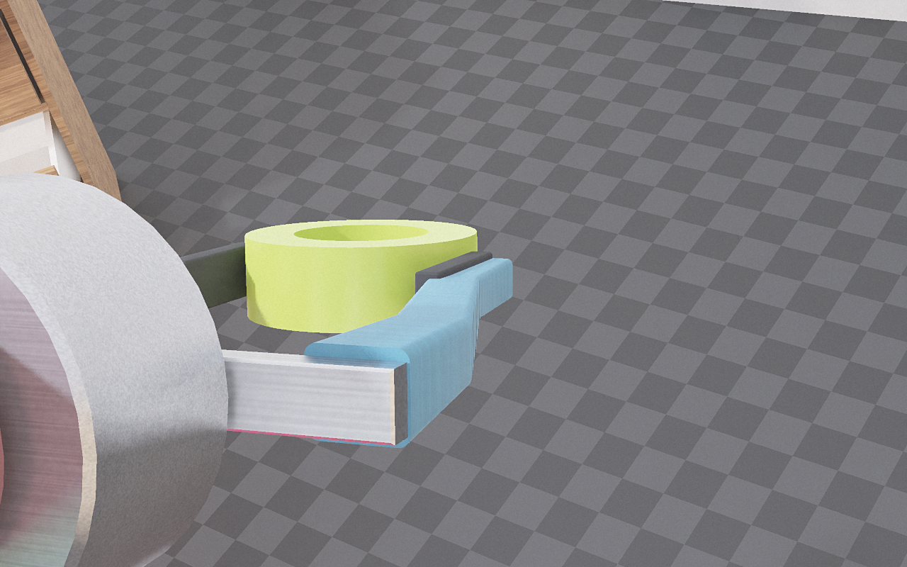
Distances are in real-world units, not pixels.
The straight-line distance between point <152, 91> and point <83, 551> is 8 feet.
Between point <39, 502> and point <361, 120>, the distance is 7 feet.
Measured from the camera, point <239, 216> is 7 feet away.
